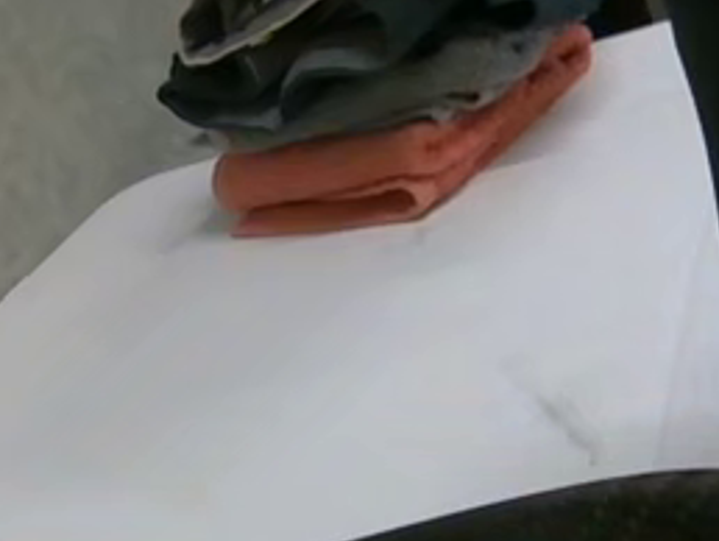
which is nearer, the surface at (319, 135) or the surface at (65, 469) The surface at (65, 469).
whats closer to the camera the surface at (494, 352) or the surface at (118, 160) The surface at (494, 352).
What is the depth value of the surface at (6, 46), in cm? Roughly 89.0 centimeters.
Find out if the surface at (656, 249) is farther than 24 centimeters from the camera Yep.
